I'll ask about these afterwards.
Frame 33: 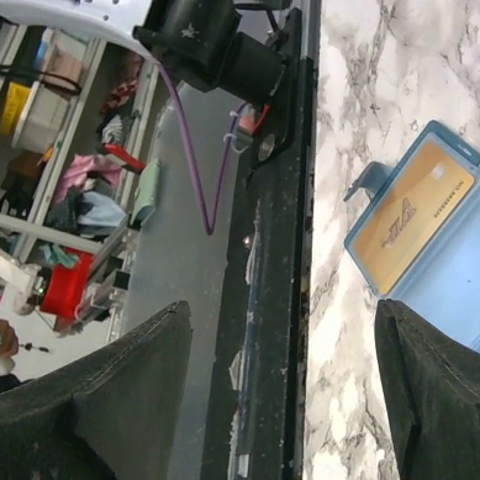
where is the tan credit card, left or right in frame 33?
Right.

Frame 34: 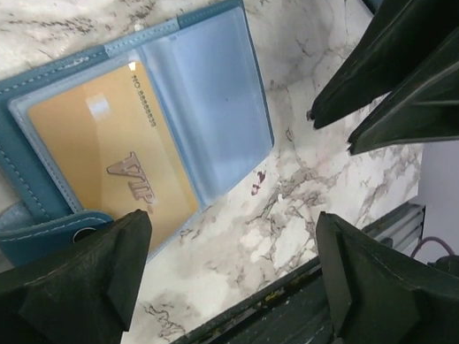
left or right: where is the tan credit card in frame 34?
Left.

